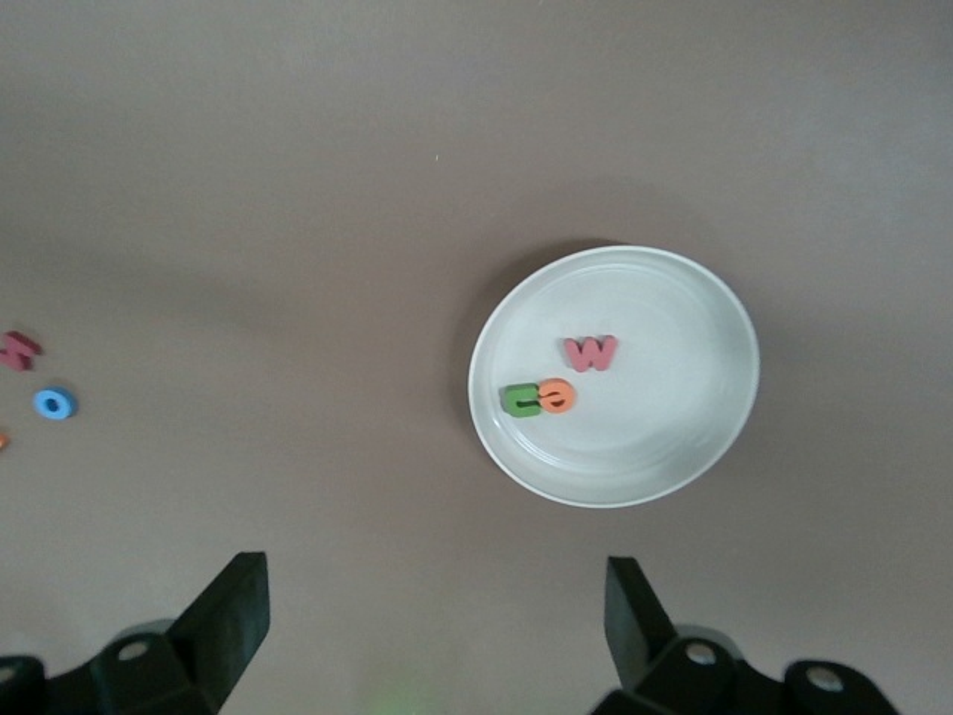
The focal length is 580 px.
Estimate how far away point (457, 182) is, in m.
0.37
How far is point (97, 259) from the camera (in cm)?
39.1
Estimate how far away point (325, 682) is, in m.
0.54
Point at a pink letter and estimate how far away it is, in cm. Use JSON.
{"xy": [584, 356], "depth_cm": 40.5}
